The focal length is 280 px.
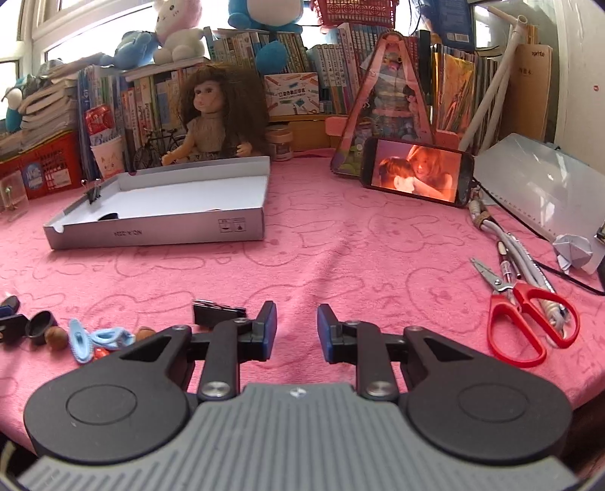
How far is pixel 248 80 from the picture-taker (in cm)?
46.6

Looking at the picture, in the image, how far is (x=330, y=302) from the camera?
202mm

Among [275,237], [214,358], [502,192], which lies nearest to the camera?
[214,358]

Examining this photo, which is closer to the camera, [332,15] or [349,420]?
[349,420]

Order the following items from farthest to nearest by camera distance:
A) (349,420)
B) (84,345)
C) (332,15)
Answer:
(332,15) > (84,345) > (349,420)

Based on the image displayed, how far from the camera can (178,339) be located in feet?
0.259

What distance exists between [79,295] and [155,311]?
94 millimetres

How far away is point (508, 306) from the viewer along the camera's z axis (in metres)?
0.164

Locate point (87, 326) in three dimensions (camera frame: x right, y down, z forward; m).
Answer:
(-0.170, 0.069, 0.172)

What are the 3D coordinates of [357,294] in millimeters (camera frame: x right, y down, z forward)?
(44, 41, 209)

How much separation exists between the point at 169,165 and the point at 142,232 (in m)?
0.271

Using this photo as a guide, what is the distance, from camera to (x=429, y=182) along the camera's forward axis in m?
0.364

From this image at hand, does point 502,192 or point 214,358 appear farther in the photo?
point 502,192

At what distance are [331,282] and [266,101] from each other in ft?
1.580

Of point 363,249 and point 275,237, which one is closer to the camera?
point 363,249

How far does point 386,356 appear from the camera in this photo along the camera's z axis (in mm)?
72

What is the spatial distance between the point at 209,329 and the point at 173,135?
56.0cm

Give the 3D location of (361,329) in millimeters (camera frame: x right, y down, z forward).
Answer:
(21, 31, 93)

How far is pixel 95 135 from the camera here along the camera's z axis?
465mm

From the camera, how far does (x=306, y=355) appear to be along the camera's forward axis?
0.161 metres

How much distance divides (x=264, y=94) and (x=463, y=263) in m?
0.465

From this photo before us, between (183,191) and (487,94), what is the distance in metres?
0.662

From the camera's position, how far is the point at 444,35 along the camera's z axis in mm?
484
